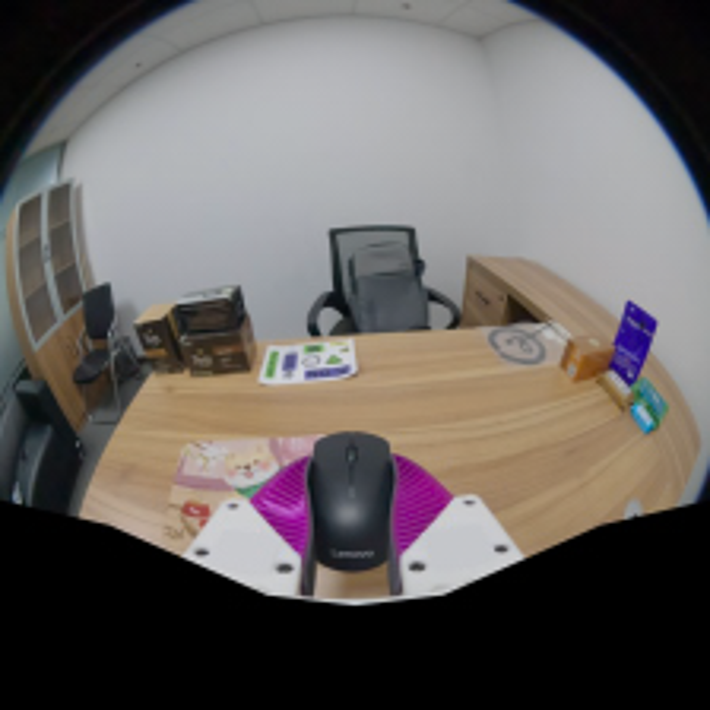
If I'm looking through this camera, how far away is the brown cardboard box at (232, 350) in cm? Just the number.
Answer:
52.3
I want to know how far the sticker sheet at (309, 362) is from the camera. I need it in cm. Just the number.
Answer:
57.8
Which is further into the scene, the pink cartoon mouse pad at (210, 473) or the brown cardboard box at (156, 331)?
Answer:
brown cardboard box
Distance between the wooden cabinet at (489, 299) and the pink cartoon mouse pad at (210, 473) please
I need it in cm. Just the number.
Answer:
124.0
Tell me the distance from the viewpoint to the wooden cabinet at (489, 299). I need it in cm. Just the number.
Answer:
115.6
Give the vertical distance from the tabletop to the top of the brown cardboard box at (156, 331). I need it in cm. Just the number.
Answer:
14.8
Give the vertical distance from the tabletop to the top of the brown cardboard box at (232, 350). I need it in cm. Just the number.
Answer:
8.8
